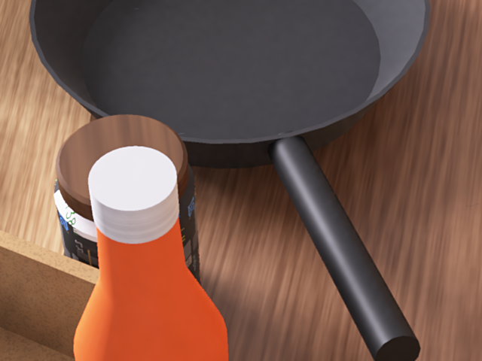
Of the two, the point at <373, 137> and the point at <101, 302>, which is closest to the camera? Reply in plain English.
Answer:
Of the point at <373, 137> and the point at <101, 302>, the shallower in depth is the point at <101, 302>.
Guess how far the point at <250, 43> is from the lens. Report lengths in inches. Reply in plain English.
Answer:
In this image, the depth of the point at <250, 43> is roughly 33.4 in.
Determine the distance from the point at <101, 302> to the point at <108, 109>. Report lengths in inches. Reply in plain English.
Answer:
A string stretched from the point at <101, 302> to the point at <108, 109> would measure 12.8 in.
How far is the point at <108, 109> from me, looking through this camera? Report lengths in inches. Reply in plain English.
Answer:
The point at <108, 109> sits 31.9 in from the camera.
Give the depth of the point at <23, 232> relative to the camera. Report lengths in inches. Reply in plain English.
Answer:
The estimated depth of the point at <23, 232> from the camera is 29.5 in.
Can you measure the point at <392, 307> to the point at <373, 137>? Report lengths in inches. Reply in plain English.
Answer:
distance from the point at <392, 307> to the point at <373, 137> is roughly 7.7 in
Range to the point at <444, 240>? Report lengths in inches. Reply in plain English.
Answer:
Along the camera's viewing axis, the point at <444, 240> is 29.2 in out.
